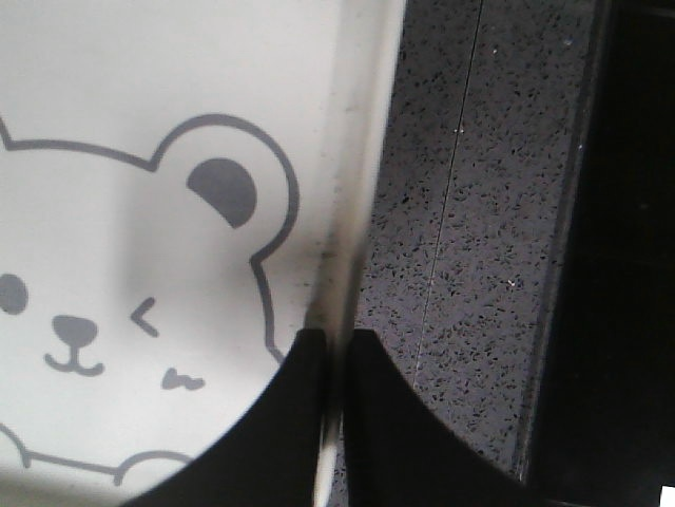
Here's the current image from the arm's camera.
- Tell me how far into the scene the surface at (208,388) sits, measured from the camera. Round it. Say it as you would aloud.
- Thirteen centimetres
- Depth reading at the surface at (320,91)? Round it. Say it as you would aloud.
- Twelve centimetres
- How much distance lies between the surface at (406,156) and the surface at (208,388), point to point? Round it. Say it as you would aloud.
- Sixteen centimetres
